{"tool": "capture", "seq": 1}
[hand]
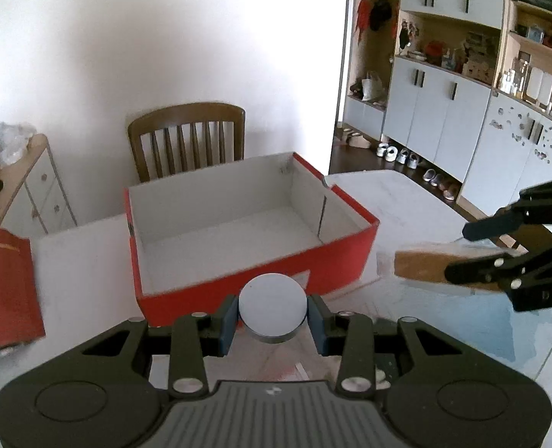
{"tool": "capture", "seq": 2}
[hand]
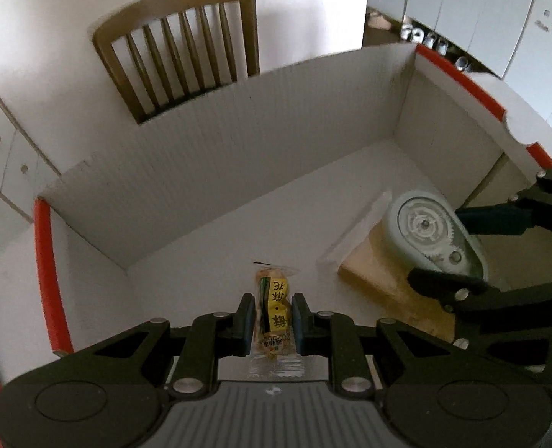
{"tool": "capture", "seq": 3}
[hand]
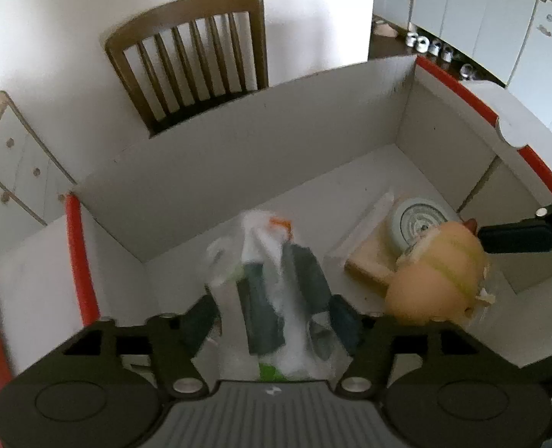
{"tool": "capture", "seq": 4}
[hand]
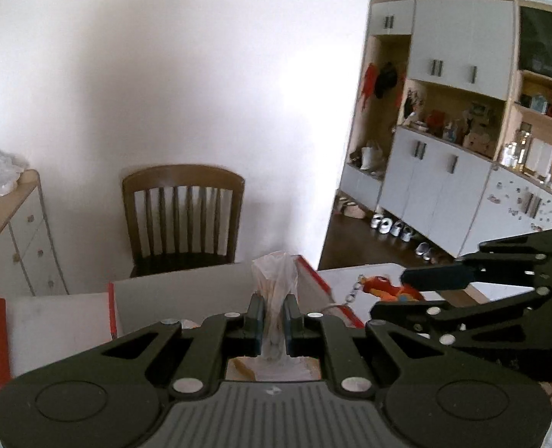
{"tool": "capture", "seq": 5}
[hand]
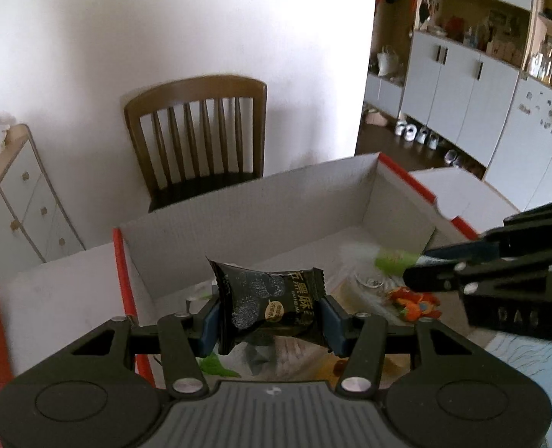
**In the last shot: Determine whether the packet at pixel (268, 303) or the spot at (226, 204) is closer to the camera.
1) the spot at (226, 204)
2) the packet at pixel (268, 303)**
2

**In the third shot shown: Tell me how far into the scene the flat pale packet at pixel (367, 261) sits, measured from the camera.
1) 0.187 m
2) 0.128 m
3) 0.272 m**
1

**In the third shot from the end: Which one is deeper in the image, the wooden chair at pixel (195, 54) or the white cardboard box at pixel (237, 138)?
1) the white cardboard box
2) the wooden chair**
2

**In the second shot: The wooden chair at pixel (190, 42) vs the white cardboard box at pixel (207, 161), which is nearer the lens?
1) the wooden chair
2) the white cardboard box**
2

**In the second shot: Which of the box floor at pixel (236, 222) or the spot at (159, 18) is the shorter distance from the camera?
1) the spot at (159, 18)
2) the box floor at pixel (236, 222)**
2

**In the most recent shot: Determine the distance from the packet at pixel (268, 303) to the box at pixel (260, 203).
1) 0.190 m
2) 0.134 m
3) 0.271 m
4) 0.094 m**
2

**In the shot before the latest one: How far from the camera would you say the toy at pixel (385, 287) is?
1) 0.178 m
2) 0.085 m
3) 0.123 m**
1

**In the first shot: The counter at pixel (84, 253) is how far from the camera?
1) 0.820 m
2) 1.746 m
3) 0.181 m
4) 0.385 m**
4

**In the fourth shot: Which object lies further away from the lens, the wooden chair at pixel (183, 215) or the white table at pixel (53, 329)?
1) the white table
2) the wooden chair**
2

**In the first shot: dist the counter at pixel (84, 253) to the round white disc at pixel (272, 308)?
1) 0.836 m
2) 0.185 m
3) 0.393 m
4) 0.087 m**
3

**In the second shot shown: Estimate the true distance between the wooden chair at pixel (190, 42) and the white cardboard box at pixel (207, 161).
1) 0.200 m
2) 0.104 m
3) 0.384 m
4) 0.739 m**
4

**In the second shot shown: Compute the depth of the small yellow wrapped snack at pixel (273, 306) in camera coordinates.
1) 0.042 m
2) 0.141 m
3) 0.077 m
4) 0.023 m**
2

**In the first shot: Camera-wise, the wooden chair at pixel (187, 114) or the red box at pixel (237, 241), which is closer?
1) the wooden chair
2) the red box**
2

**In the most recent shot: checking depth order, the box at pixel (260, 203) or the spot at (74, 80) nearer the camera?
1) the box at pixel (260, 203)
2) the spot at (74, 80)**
1

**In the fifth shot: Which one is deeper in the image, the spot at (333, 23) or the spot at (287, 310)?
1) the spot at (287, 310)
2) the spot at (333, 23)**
2

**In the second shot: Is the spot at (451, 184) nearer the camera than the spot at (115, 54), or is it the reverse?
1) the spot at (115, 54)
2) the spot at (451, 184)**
2

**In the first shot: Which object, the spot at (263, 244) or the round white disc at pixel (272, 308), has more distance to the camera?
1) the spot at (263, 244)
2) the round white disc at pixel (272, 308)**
1

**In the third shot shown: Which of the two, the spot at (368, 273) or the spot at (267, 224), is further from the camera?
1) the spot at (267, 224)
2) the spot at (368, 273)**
2

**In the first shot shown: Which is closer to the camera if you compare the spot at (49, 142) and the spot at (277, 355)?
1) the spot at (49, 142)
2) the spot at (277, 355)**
2

